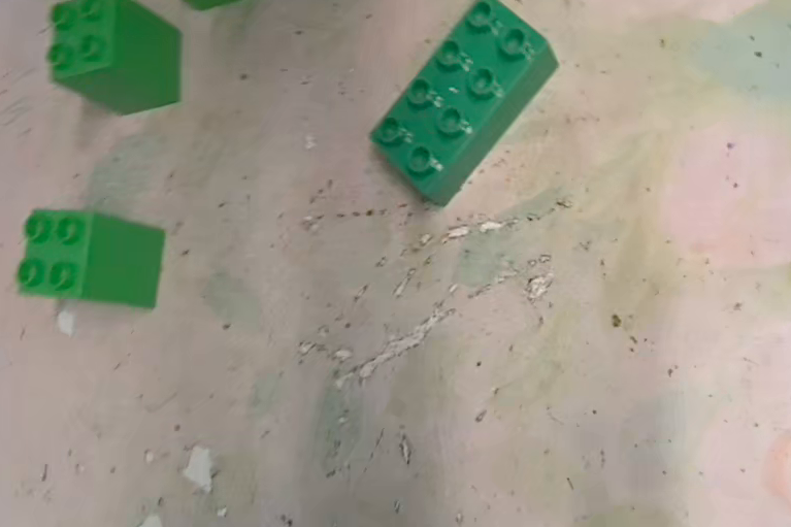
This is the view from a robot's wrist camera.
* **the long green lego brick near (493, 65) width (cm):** 3.4
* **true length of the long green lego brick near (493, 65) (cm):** 6.2
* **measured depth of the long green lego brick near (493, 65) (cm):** 23.3
